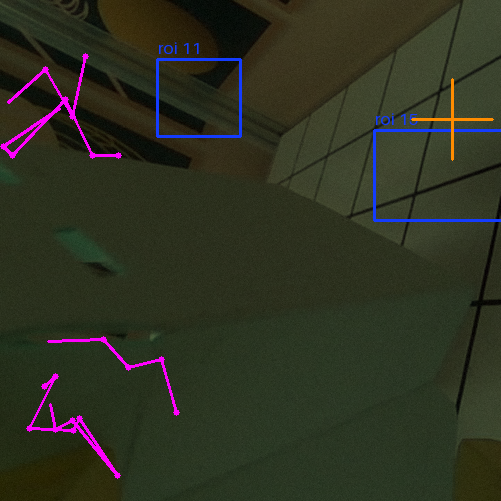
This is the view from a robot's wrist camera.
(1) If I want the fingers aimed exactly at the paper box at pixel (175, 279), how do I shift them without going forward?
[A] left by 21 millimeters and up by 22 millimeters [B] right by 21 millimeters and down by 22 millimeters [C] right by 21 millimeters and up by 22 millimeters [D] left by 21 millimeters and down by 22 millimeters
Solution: [A] left by 21 millimeters and up by 22 millimeters
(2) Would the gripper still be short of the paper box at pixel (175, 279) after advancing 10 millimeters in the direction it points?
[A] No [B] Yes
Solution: [B] Yes
